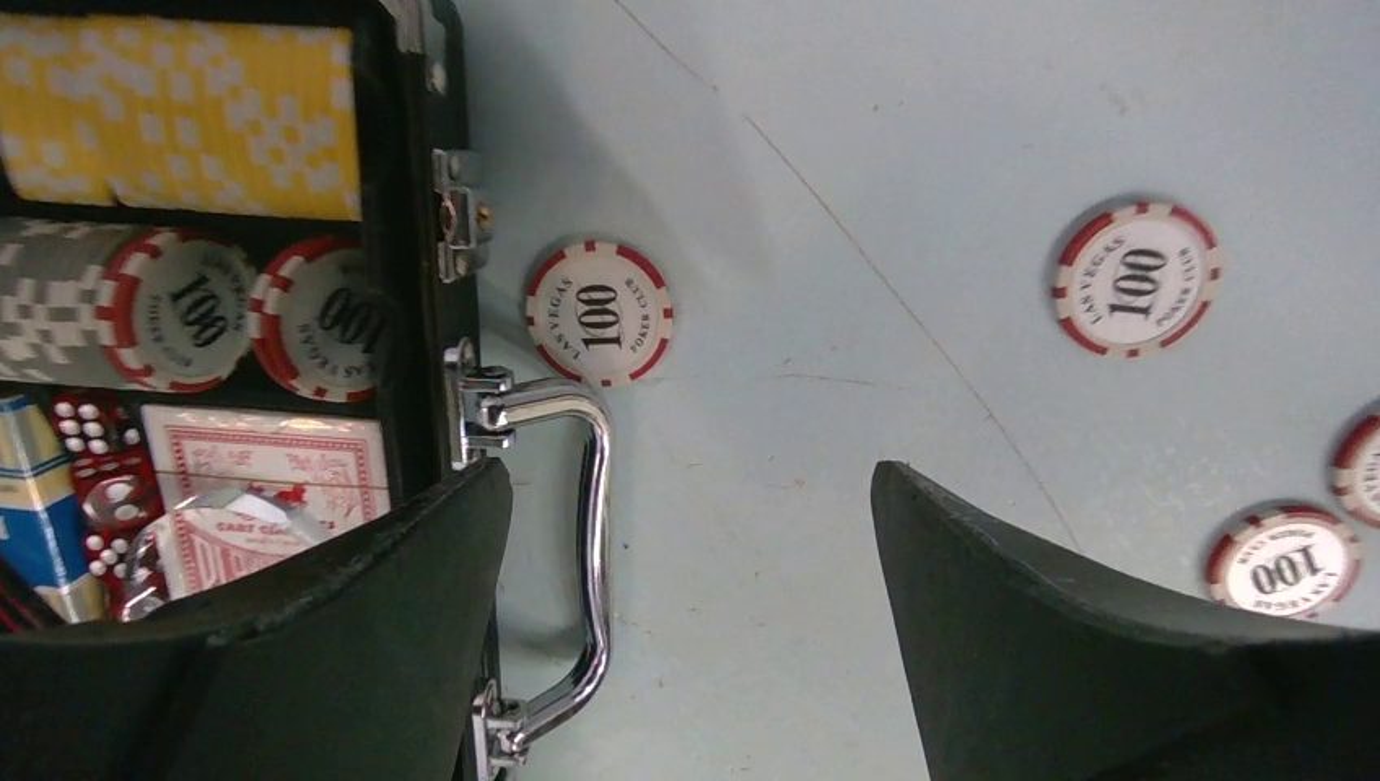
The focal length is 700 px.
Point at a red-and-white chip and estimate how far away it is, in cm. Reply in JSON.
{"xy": [1138, 261], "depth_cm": 17.6}
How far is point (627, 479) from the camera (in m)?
0.208
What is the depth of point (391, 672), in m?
0.092
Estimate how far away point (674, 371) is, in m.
0.196
